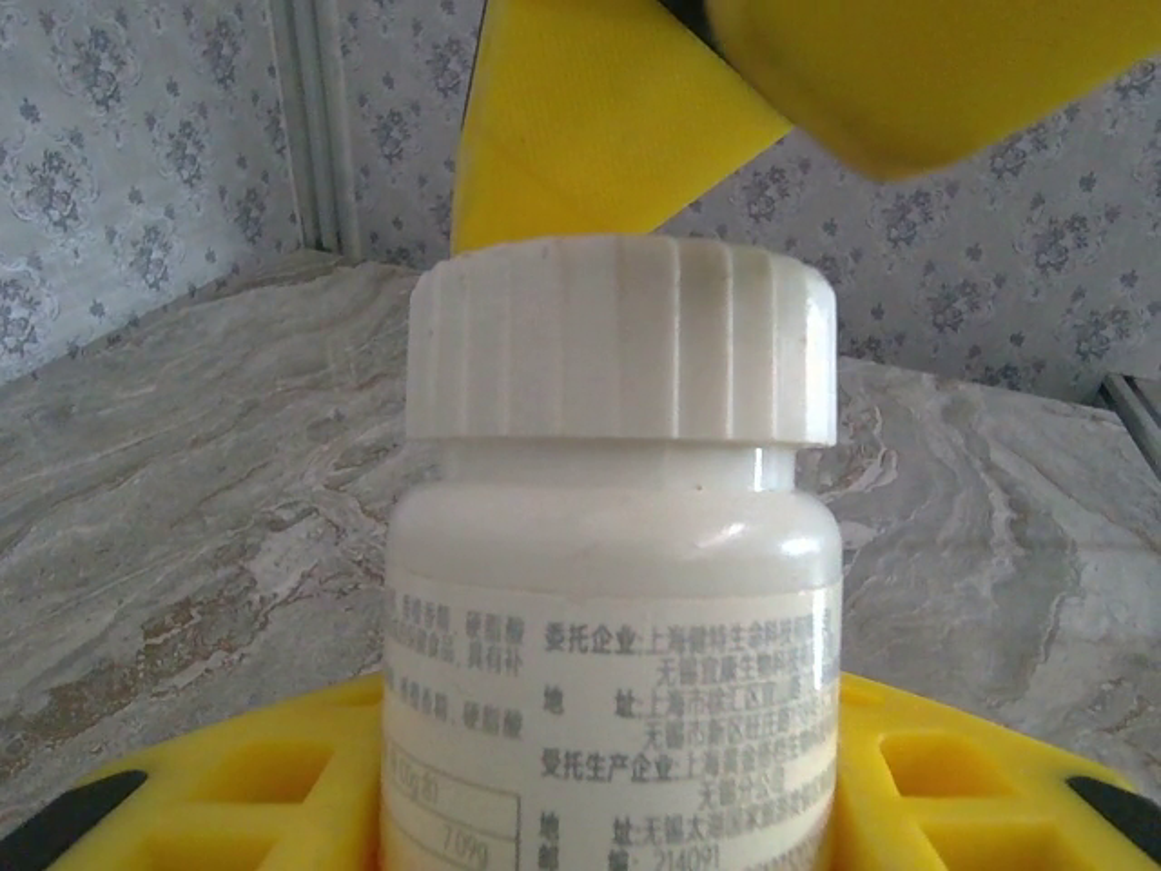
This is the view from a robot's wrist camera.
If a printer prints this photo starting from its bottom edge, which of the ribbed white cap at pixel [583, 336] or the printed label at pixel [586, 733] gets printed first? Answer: The printed label.
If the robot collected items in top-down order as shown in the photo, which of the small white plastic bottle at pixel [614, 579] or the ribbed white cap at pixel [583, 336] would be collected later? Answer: The small white plastic bottle.
